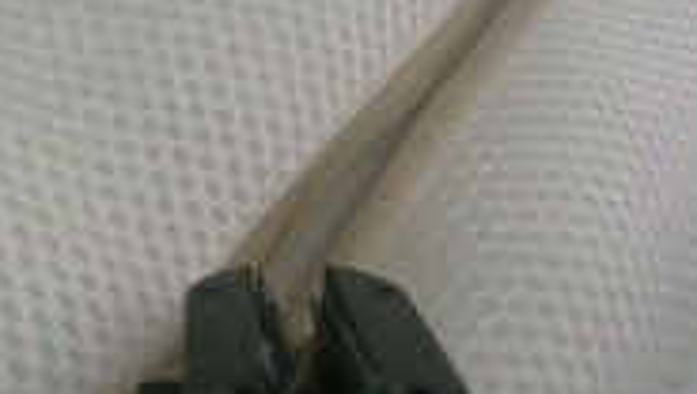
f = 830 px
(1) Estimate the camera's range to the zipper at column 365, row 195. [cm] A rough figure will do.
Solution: About 12 centimeters
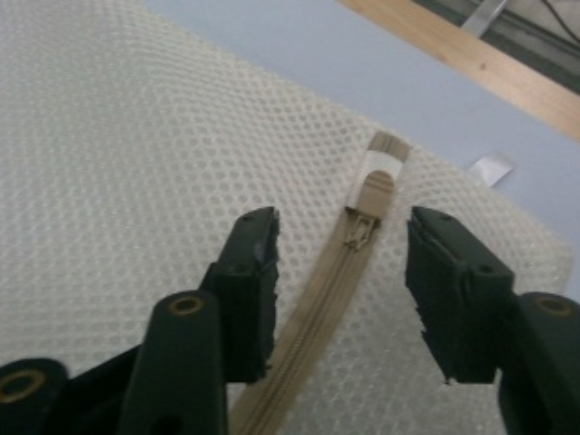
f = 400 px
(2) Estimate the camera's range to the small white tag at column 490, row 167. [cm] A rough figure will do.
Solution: About 15 centimeters
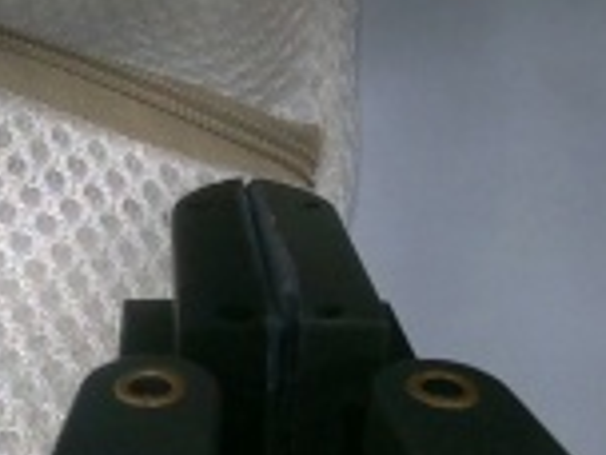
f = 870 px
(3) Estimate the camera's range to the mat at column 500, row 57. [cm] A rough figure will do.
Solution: About 15 centimeters
